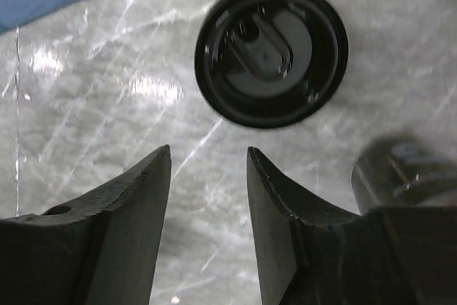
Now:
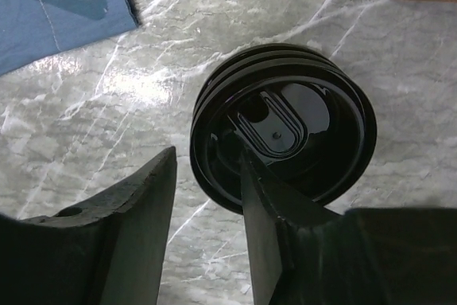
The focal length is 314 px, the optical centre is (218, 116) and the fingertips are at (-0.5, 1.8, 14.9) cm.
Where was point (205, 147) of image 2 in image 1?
[207, 67]
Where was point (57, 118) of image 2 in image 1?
[82, 57]
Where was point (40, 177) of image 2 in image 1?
[65, 114]
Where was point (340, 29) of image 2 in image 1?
out of view
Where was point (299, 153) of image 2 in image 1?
[286, 75]
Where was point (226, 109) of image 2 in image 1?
[223, 31]
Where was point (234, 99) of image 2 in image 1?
[228, 19]
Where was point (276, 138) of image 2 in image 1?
[266, 59]
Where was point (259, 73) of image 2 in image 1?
out of view
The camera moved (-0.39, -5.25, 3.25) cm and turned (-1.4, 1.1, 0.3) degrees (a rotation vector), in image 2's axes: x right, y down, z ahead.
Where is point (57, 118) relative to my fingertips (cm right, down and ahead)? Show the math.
Same point in image 1: (82, 57)
Lens distortion: small
Corrected for the turn = (82, 57) rotated by (1.4, -1.1, -0.3) degrees = (74, 49)
Shift in y = 49 − 118 = -69 px
Pixels from centre = 49 − 116 = -67 px
Depth = (focal length × move down − pixels from centre × move ahead) ÷ shift = (314 × (-5.25) − (-67) × 3.25) ÷ (-69) = (-1648.5 − (-217.75)) ÷ (-69) = -1430.75 ÷ (-69) = 20.7 cm
Right of the camera = (x − centre x) × depth ÷ focal length = (57 − 218) × 20.7 ÷ 314 = -10.6 cm
Down from the camera = (y − centre y) × depth ÷ focal length = (118 − 116) × 20.7 ÷ 314 = 0.1 cm
Offset = (right, down, depth) − fingertips = (-10.6, 0.1, 20.7) − (-0.5, 1.8, 14.9) = (-10.1, -1.7, 5.8) cm
Is that point where the fingertips would close? no
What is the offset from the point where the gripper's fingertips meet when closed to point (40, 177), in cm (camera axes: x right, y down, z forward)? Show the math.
Same point in image 1: (65, 114)
Lens distortion: small
Corrected for the turn = (65, 114) rotated by (1.4, -1.1, -0.3) degrees = (57, 107)
Shift in y = 107 − 177 = -70 px
Pixels from centre = 107 − 116 = -9 px
Depth = (focal length × move down − pixels from centre × move ahead) ÷ shift = (314 × (-5.25) − (-9) × 3.25) ÷ (-70) = (-1648.5 − (-29.25)) ÷ (-70) = -1619.25 ÷ (-70) = 23.1 cm
Right of the camera ≈ -13.2 cm
Down from the camera ≈ 4.6 cm
Offset = (right, down, depth) − fingertips = (-13.2, 4.6, 23.1) − (-0.5, 1.8, 14.9) = (-12.7, 2.8, 8.2) cm
Is that point where the fingertips would close? no
